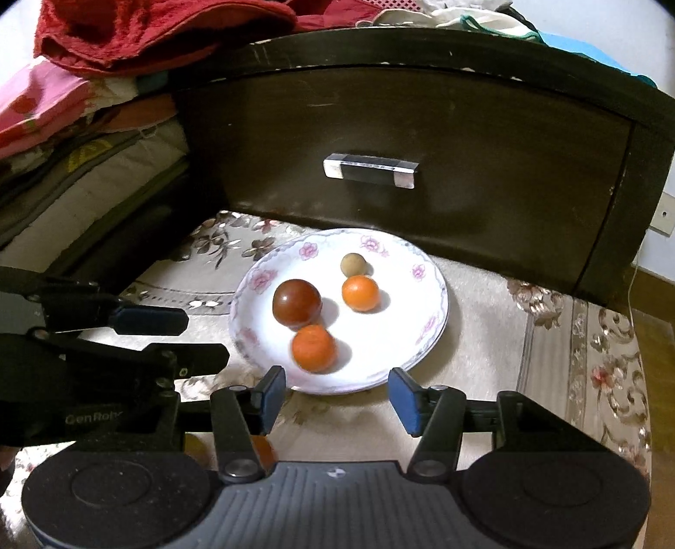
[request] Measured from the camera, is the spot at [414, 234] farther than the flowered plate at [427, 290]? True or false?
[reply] True.
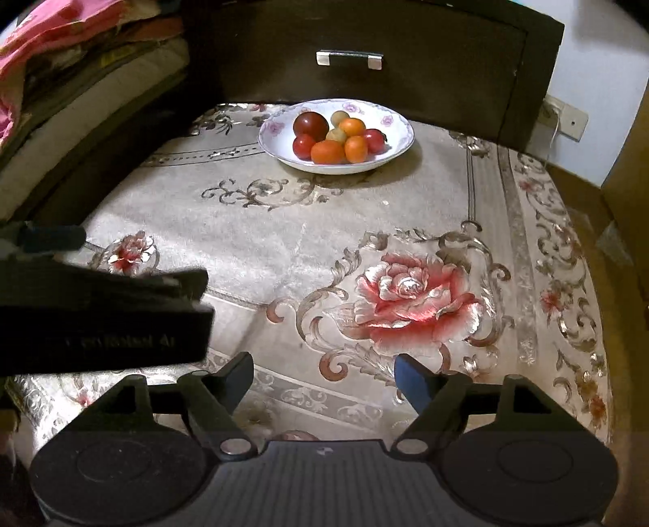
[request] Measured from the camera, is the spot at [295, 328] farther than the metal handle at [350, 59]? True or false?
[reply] False.
